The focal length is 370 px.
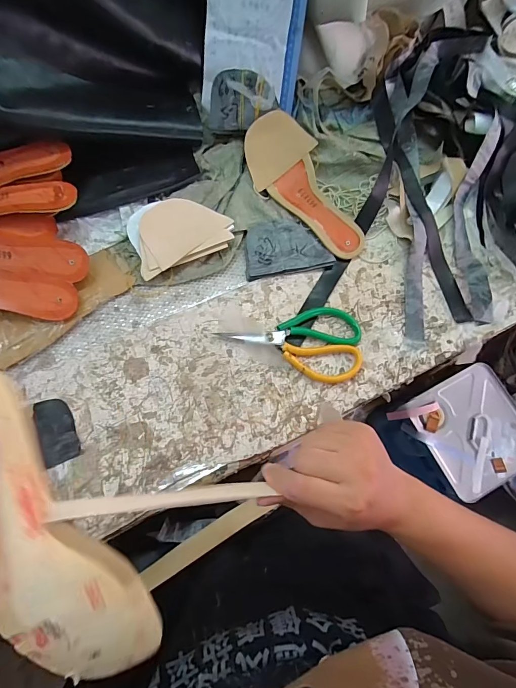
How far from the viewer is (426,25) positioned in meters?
0.740

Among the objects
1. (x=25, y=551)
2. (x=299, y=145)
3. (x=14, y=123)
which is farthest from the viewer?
(x=299, y=145)

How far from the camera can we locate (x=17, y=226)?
486 millimetres

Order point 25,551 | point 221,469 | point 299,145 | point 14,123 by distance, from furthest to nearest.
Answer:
point 299,145 → point 14,123 → point 221,469 → point 25,551

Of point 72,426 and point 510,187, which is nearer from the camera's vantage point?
point 72,426

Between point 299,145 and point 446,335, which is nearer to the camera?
point 446,335

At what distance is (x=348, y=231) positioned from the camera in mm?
549

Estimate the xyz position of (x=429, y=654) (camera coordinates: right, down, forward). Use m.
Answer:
(0.120, 0.217, 0.257)

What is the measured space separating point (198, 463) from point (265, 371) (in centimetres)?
13.8

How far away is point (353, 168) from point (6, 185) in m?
0.507

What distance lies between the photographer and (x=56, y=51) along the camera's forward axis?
508mm

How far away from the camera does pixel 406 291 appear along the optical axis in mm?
529

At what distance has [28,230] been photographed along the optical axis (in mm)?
489

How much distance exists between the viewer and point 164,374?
1.542 ft

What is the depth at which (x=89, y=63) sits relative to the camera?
0.533 m

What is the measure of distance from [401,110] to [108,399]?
622 millimetres

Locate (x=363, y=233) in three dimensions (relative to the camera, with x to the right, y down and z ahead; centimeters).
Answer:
(15.9, -16.5, 55.0)

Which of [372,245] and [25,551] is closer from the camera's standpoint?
[25,551]

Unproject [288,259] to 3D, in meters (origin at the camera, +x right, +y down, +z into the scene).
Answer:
(0.044, -0.122, 0.530)

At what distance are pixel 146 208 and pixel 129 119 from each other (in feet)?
0.434

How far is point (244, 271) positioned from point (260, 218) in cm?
9.1

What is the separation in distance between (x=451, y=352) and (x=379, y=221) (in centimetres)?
22.6

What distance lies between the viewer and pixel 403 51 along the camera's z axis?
2.003 feet
